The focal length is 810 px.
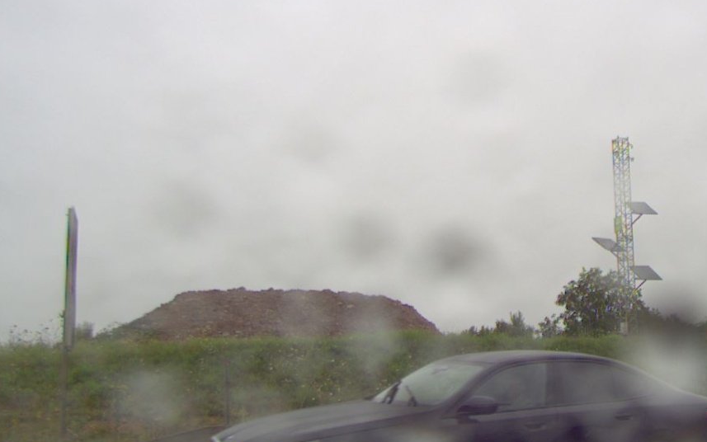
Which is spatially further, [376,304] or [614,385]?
[376,304]

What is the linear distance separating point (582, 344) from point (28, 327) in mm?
15456

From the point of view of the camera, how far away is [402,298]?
38.7 m

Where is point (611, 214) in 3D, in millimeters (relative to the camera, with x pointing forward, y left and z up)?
(39938, -13032, 425)

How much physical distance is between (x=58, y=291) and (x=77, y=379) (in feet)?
23.2

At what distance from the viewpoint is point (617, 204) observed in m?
39.8

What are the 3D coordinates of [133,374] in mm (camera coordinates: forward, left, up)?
(19518, 4987, -3439)

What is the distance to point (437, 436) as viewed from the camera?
252 inches

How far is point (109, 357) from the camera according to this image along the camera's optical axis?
20229 millimetres

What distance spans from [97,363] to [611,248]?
2696 centimetres

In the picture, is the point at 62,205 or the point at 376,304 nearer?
the point at 62,205

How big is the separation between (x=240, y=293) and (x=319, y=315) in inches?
140

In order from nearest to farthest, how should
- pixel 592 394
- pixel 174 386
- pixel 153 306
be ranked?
pixel 592 394
pixel 174 386
pixel 153 306

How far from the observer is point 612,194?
132 feet

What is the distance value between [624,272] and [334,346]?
22.6 m

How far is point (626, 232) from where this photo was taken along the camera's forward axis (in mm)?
39712

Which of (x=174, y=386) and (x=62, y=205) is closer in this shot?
(x=62, y=205)

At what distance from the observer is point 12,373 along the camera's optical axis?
62.7 feet

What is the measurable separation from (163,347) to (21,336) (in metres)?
4.18

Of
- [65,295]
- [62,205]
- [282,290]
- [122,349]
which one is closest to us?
[62,205]

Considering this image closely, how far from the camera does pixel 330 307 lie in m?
34.1

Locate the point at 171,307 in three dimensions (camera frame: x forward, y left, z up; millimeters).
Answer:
(32593, 6850, -3237)

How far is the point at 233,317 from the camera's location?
31.5m
